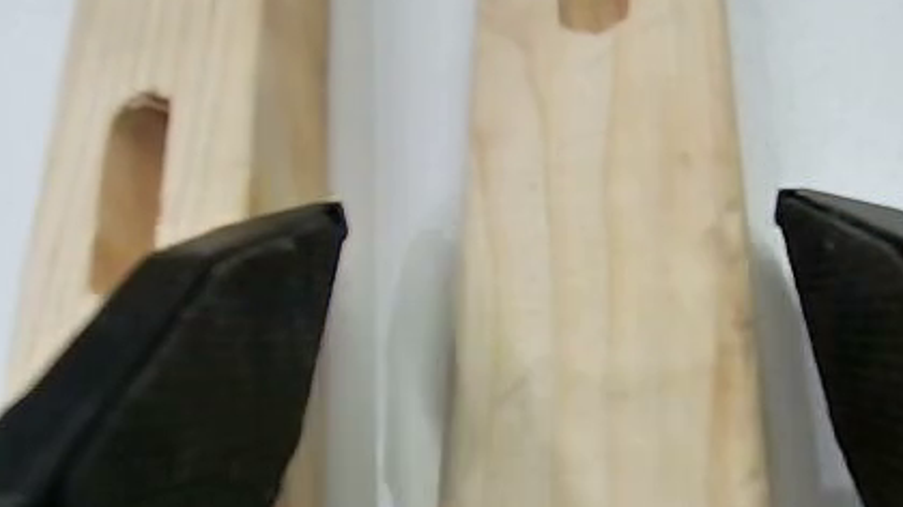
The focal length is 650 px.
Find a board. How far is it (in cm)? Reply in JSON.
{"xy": [192, 119], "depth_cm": 12.3}
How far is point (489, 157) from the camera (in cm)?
11.0
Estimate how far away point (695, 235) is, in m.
0.10
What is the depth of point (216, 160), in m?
0.12
